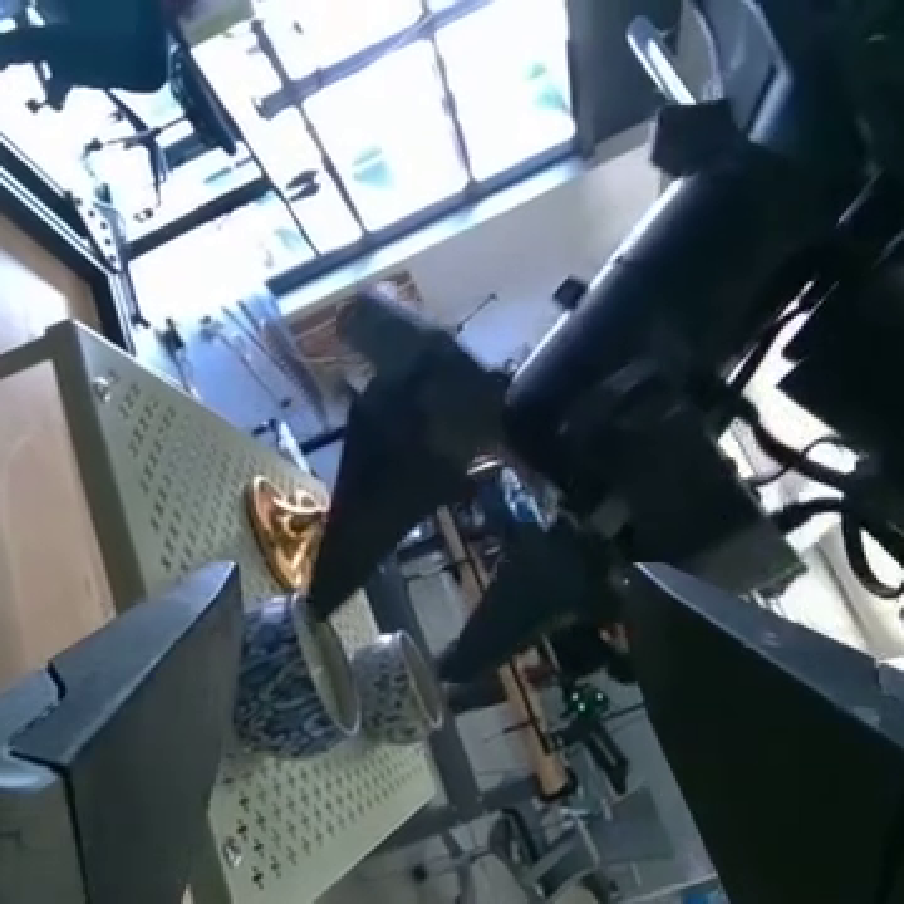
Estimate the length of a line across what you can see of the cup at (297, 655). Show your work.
Real span ≈ 6.1 cm
Edge pixels: (297, 596), (297, 757)
Span in the image = 757 - 596 = 161 px
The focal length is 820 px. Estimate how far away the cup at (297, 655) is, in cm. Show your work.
Depth = focal length · real span / span in the image = 820 · 6.1 / 161 = 31.1 cm
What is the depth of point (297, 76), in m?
3.345
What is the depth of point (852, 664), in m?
0.074
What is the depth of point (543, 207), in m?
3.811
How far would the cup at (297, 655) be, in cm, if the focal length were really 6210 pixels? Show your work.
Depth = focal length · real span / span in the image = 6210 · 6.1 / 161 = 235.3 cm
